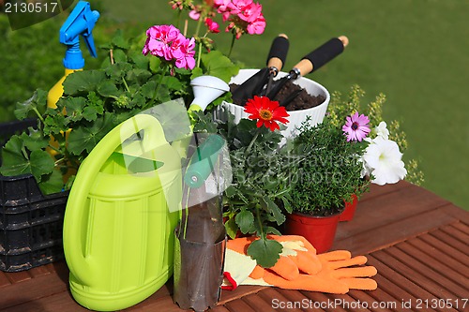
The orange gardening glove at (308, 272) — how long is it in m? Around 0.23 meters long.
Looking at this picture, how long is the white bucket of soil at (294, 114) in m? About 0.18 meters, I think.
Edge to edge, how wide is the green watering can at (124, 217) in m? It measures about 0.16 meters.
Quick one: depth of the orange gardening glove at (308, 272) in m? Looks like 1.44 meters.
